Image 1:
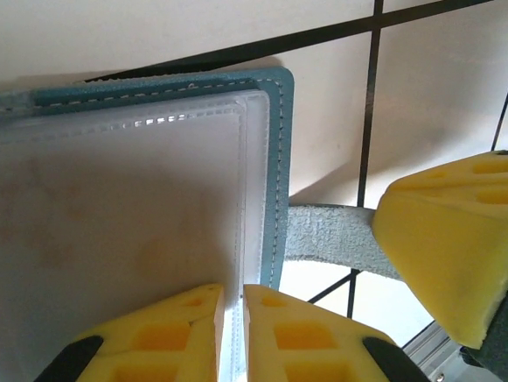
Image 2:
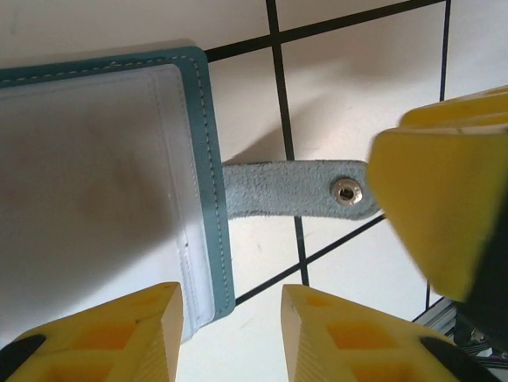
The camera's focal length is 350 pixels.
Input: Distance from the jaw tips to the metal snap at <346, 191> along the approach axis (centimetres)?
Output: 2.8 centimetres
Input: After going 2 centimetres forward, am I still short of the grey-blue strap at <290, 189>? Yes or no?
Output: Yes
